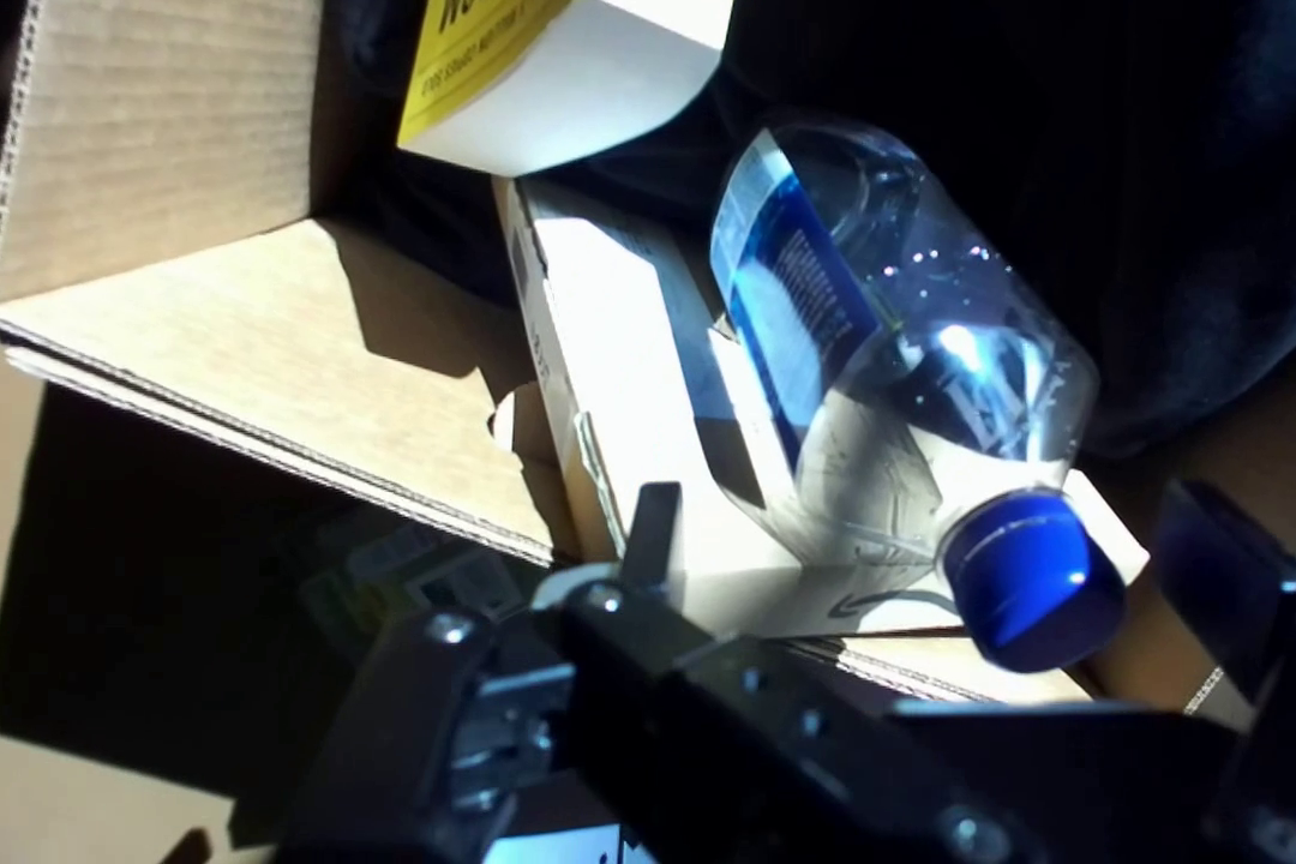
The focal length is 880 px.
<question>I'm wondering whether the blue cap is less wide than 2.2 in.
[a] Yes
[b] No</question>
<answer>[a]</answer>
